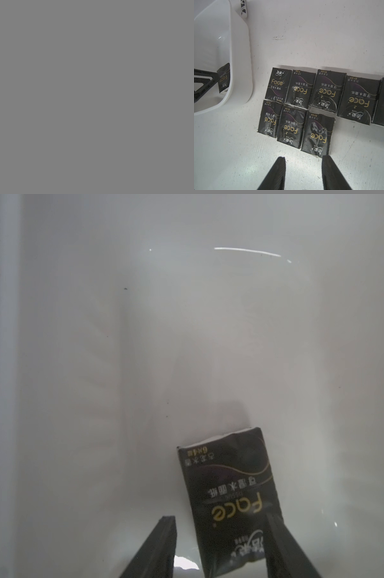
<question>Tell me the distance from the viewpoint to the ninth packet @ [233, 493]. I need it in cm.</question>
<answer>Around 12.1 cm.</answer>
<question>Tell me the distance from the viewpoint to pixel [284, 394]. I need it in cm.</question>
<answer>Around 14.3 cm.</answer>
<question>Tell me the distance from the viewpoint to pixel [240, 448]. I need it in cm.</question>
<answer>Around 12.5 cm.</answer>
